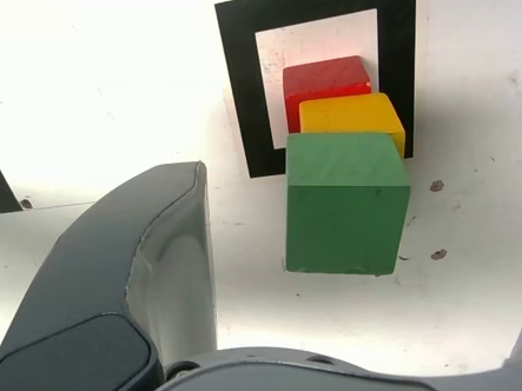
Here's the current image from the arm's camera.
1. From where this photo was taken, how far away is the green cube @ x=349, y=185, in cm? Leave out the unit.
15.4
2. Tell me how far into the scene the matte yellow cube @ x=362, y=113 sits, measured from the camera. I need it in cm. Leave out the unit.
19.8
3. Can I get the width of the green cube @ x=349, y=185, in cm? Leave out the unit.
3.9
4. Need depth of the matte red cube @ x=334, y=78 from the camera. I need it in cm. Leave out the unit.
22.4
